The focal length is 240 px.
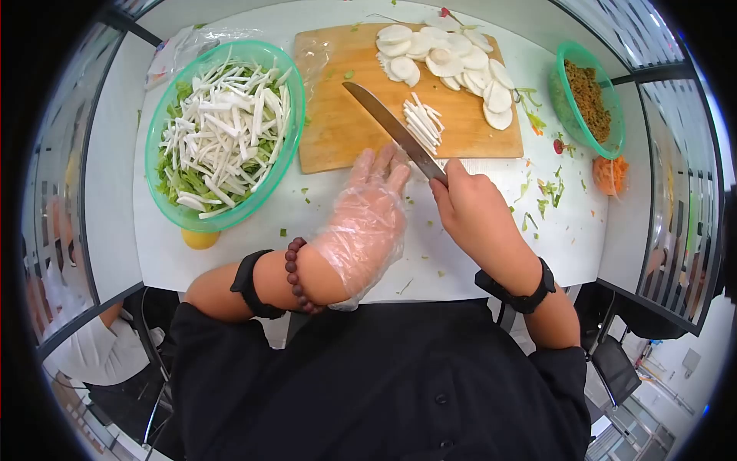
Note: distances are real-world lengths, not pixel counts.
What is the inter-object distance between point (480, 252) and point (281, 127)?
240 millimetres

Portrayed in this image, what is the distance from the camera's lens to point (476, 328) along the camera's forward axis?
1.026 feet

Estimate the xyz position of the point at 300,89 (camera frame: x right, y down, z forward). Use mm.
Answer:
(-82, -156, 191)

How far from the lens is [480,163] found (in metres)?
0.30

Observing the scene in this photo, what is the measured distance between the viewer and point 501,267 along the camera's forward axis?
0.22 meters

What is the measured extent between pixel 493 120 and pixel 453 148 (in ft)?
0.26

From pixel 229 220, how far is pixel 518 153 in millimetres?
391

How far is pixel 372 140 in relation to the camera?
0.27 metres

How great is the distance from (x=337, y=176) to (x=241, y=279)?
16.9cm

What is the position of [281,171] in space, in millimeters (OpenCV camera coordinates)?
(-98, -71, 210)

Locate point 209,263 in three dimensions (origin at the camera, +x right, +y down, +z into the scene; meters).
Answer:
(-0.246, 0.027, 0.271)

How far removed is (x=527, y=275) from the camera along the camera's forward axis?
21.5cm

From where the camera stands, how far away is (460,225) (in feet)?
0.75

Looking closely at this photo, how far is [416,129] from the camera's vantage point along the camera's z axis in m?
0.27

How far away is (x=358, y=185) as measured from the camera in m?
0.23

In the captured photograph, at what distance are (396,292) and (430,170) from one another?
17.4cm

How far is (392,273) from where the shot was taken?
0.33 m

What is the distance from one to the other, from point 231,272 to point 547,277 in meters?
0.35
